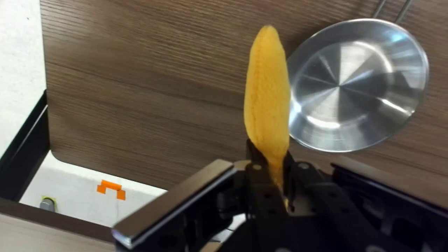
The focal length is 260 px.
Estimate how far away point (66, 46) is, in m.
0.294
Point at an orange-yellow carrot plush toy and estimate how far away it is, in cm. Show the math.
Pixel: (266, 98)
Opposite edges: (244, 107), (288, 108)
Span in pixels = sqrt((288 - 244)^2 + (108 - 107)^2) = 44 px
Real span ≈ 2.7 cm
Depth = focal length * real span / span in pixels = 260 * 2.7 / 44 = 16.0 cm
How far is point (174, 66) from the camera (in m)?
0.290
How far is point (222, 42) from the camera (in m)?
0.271
